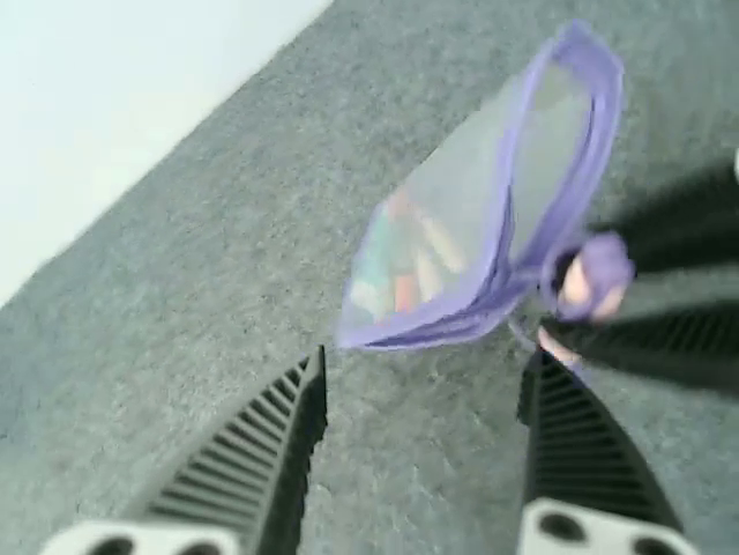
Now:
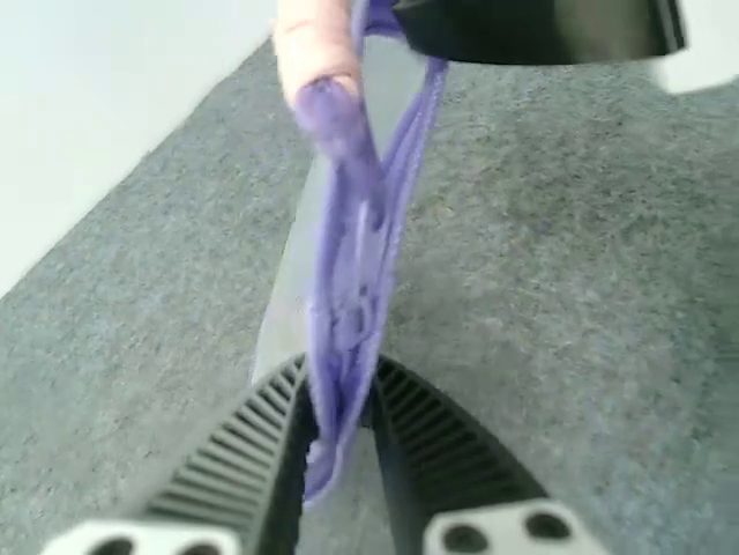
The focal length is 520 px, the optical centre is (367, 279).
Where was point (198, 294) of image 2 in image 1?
[330, 201]
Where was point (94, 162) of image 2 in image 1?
[236, 51]
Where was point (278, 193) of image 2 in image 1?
[408, 118]
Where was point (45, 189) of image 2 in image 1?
[194, 73]
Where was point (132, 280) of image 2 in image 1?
[270, 175]
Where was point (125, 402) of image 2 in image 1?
[269, 282]
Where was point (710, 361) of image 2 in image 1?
out of view
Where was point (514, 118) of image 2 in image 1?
[647, 87]
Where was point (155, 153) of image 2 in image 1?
[289, 48]
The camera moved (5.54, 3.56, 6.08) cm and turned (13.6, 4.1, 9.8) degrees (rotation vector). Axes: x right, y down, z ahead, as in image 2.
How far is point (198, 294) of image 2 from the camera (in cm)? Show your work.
Same point in image 1: (330, 201)
Lens distortion: small
Corrected for the turn = (330, 201) rotated by (-13.6, -4.1, -9.8) degrees = (290, 335)
Shift in x = 290 - 198 = 92 px
Pixels from centre = 290 - 367 = -77 px
Depth = (focal length · move right - pixels from centre · move ahead) / shift = (520 · 5.54 - (-77) · 6.08) / 92 = (2880.8 - (-468.16)) / 92 = 3348.96 / 92 = 36.4 cm
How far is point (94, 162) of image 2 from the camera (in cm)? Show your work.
Same point in image 1: (236, 51)
Lens distortion: small
Corrected for the turn = (236, 51) rotated by (-13.6, -4.1, -9.8) degrees = (180, 210)
Shift in x = 180 - 94 = 86 px
Pixels from centre = 180 - 367 = -187 px
Depth = (focal length · move right - pixels from centre · move ahead) / shift = (520 · 5.54 - (-187) · 6.08) / 86 = (2880.8 - (-1136.96)) / 86 = 4017.76 / 86 = 46.7 cm
